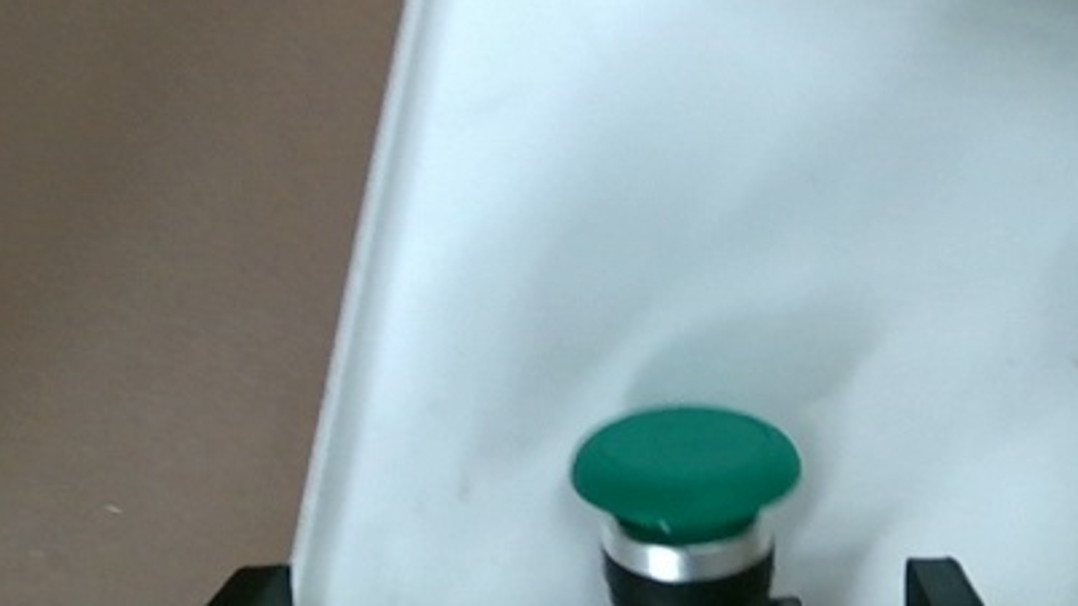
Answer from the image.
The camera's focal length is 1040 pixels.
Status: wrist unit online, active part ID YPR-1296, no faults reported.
1. Depth to the button at pixel [690, 483], please.
17.3 cm
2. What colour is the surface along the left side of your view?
The surface on the left is brown.
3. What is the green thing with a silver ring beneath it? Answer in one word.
Button
4. how wide the button at pixel [690, 483] is?
4.0 cm
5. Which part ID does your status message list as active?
The active part ID is YPR-1296.
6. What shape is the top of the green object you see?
Round and flat, like a mushroom cap.
